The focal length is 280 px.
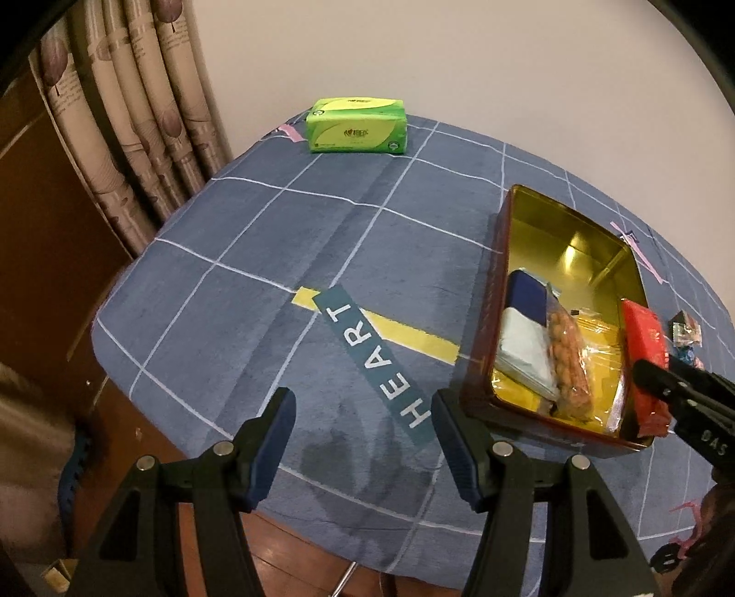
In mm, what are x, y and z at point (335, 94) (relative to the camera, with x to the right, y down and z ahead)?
(-56, -454, 442)

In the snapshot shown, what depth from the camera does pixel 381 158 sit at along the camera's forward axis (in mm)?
334

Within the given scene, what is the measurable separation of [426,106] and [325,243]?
38.0cm

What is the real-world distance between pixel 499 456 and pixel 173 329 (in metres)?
0.257

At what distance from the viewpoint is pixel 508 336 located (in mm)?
170

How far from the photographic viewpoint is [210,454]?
0.068m

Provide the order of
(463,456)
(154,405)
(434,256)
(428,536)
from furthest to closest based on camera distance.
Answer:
1. (434,256)
2. (154,405)
3. (428,536)
4. (463,456)

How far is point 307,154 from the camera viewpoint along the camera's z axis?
0.345 m

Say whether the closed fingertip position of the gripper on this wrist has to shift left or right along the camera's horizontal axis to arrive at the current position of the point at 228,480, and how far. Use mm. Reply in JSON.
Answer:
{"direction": "left", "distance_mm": 37}

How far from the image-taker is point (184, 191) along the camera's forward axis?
0.634 meters

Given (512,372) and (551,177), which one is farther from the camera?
(551,177)

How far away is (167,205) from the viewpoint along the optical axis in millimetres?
583

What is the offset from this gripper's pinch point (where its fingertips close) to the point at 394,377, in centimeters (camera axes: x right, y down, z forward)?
(2.3, 0.8, 6.5)

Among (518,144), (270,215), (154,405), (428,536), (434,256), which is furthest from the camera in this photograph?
(518,144)

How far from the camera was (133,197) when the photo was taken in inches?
18.88

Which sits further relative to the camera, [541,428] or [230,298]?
[230,298]

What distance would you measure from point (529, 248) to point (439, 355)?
0.169 metres

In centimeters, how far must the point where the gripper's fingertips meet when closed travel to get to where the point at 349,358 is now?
7.2

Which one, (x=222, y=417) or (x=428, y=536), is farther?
(x=222, y=417)

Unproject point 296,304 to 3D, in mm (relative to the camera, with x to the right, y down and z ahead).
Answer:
(-54, -10, 223)

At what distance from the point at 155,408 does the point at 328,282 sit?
0.185m

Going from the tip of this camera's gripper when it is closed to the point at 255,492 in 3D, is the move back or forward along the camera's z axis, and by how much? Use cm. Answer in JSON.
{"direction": "back", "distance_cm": 6.9}

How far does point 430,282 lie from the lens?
23.6 centimetres

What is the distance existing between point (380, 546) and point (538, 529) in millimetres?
119

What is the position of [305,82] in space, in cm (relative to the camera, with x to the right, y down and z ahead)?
(-12.1, -49.5, 43.3)

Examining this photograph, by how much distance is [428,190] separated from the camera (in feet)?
0.982

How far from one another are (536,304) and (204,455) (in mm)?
236
